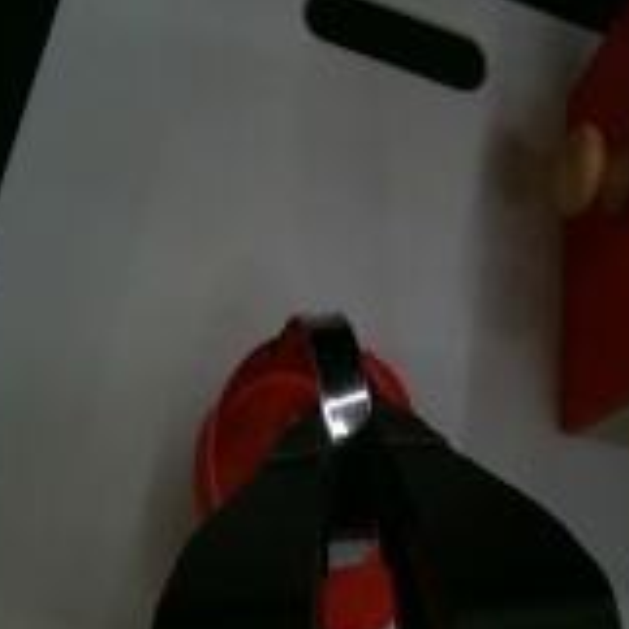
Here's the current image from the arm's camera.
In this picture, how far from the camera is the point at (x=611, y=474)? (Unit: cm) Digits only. 25
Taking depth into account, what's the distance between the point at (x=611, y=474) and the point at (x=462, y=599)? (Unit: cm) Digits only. 21
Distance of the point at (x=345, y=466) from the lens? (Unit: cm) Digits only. 12
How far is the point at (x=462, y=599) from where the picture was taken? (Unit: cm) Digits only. 7
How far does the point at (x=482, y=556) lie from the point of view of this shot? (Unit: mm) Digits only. 79
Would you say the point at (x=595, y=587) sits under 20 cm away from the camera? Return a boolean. True
